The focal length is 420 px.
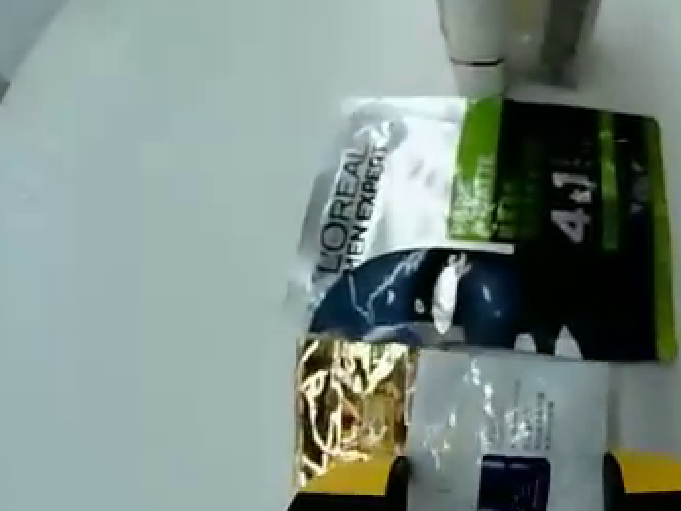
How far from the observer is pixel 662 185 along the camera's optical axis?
137 millimetres

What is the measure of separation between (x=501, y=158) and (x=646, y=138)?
0.071 m

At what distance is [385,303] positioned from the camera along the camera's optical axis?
0.163m

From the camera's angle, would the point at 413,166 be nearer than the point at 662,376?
No

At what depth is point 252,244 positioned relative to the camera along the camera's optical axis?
20.1 cm

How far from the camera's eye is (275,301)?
18.6 centimetres

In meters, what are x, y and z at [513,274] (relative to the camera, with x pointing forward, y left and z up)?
(0.148, -0.065, -0.007)

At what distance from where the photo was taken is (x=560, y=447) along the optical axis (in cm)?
10.5

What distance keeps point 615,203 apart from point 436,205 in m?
0.076

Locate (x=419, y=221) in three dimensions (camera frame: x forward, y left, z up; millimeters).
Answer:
(170, -32, 14)

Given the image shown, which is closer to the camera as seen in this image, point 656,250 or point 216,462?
point 656,250

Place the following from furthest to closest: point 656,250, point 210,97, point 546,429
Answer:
point 210,97 > point 656,250 > point 546,429

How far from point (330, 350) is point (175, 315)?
94 millimetres

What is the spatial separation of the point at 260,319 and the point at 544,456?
0.429 ft

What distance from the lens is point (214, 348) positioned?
0.191 meters

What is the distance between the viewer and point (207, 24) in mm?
306

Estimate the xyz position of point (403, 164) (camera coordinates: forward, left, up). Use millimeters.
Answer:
(183, -27, 41)

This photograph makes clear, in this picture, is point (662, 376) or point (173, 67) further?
point (173, 67)

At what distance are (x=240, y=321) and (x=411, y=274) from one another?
84 millimetres

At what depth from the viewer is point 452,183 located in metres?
0.171

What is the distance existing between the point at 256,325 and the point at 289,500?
0.253 ft

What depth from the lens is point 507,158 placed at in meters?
0.165

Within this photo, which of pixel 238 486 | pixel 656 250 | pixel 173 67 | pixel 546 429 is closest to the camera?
pixel 546 429
